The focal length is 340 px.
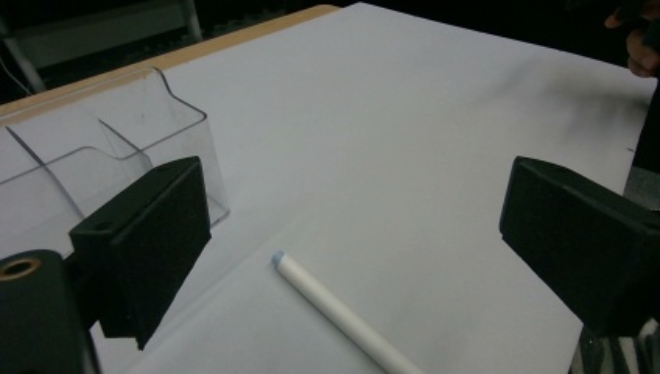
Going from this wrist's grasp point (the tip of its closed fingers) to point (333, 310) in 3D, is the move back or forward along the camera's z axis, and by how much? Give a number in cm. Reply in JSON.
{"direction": "forward", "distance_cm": 8.9}

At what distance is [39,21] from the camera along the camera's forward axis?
1281mm

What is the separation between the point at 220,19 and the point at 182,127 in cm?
238.7

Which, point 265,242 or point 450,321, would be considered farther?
point 265,242

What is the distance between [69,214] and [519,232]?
0.194 m

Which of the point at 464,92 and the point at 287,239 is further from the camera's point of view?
the point at 464,92

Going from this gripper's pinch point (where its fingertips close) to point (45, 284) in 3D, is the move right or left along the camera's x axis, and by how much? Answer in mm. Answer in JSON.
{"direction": "left", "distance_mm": 55}

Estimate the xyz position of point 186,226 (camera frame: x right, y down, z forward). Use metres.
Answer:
(-0.035, 0.009, 0.081)

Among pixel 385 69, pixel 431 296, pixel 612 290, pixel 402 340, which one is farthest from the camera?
pixel 385 69

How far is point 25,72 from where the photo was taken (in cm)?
129.3

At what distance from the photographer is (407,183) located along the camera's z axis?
29.7cm

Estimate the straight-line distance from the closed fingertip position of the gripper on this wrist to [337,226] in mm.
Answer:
152

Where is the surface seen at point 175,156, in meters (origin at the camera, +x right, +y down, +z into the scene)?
(-0.090, -0.018, 0.196)

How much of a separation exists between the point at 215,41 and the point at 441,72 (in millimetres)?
379

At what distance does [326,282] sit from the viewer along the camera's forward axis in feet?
0.739

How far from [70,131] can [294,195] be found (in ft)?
0.520

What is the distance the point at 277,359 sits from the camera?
0.622ft

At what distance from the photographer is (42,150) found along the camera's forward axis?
201 millimetres

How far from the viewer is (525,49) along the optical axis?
52.2 cm

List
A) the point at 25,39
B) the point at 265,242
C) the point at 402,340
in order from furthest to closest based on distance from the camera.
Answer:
1. the point at 25,39
2. the point at 265,242
3. the point at 402,340

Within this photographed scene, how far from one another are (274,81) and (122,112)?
23.6cm

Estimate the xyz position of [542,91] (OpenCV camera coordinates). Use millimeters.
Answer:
(266, -121, 421)

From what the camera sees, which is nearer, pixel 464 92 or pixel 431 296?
pixel 431 296

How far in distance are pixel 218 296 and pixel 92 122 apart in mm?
138

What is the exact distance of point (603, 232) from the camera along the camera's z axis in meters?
0.066

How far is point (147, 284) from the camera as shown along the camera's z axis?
67 millimetres

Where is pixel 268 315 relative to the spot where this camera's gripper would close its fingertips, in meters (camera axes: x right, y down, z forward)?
(-0.048, 0.077, 0.097)
